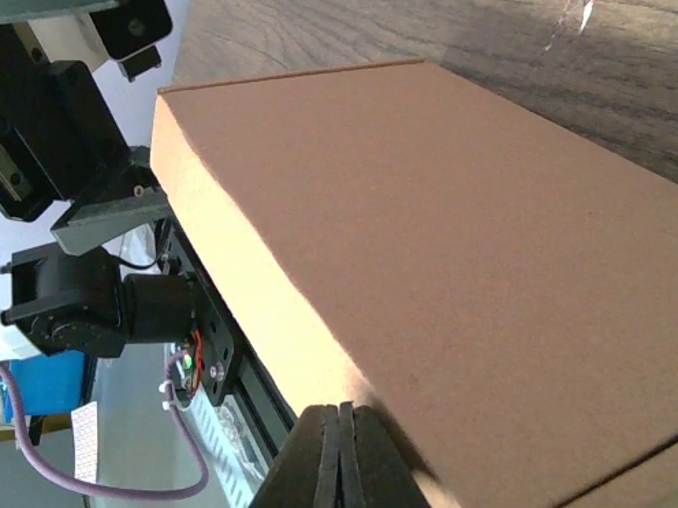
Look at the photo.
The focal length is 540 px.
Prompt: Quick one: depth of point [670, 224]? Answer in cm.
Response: 15.3

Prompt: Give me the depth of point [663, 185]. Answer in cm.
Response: 17.4

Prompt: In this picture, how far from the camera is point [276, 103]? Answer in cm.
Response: 20.1

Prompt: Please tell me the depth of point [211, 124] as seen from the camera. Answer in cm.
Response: 18.0

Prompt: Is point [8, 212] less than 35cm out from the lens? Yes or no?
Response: Yes

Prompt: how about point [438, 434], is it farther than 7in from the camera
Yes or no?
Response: No

